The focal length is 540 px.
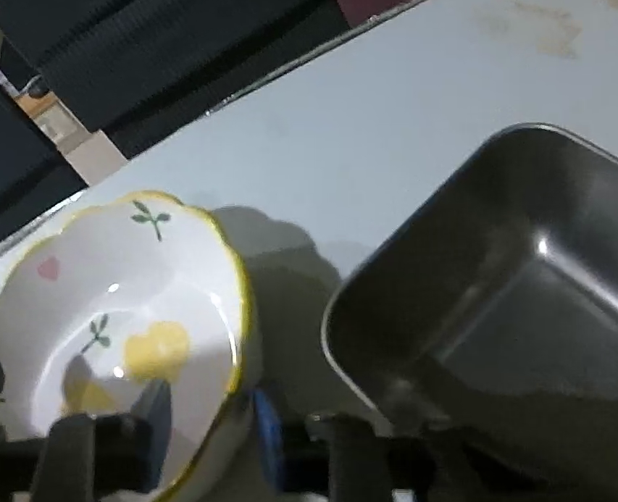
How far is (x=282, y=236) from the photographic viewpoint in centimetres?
25.6

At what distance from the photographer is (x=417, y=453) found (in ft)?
0.28

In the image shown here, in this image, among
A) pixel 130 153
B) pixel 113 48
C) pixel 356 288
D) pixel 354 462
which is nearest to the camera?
pixel 354 462

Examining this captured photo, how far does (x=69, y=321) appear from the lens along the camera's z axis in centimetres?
21.6

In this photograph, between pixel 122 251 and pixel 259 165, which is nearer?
pixel 122 251

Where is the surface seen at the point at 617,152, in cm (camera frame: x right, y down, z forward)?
(14.3, -4.5, 21.4)

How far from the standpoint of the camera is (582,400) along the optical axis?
0.532ft

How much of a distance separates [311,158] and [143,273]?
0.348ft

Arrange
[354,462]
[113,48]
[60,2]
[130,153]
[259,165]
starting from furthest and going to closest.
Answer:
[130,153], [113,48], [60,2], [259,165], [354,462]

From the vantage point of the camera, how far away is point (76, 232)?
0.736 feet

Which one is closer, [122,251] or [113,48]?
[122,251]

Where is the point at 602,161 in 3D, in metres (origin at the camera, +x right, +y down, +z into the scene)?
(0.098, -0.030, 0.158)

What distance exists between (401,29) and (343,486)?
0.986 ft

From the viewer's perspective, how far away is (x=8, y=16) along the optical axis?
521mm

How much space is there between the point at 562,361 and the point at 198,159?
22.9cm

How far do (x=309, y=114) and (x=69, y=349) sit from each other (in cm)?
18.0

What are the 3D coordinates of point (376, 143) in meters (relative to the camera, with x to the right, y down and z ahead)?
(0.035, -0.054, 0.268)

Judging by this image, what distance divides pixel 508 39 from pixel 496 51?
13mm

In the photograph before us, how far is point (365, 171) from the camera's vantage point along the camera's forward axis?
261 millimetres

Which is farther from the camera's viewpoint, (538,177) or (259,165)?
(259,165)

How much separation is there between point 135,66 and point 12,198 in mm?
277

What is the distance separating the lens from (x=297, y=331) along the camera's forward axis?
8.81 inches

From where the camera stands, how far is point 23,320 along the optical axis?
0.690 feet
